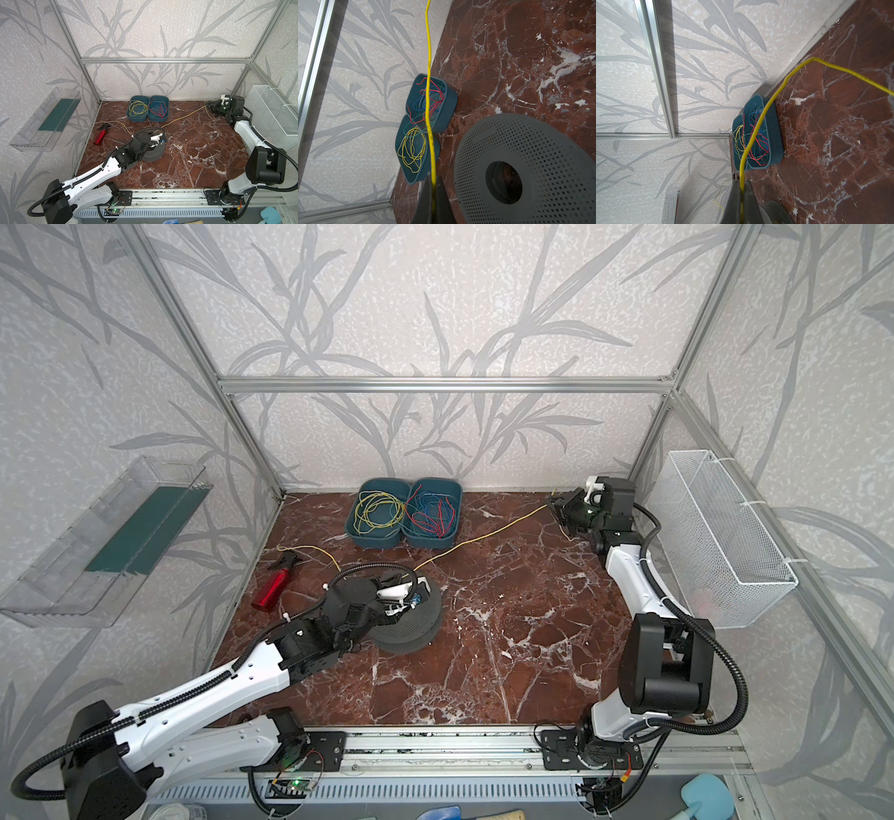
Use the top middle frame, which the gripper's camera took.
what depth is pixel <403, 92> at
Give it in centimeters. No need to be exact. about 56 cm
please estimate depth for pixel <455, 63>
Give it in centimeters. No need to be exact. about 45 cm
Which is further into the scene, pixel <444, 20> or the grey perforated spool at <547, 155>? pixel <444, 20>
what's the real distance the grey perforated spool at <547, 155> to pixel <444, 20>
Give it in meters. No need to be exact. about 0.64 m
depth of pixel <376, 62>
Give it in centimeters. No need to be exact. about 47 cm
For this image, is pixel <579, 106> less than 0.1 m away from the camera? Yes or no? no
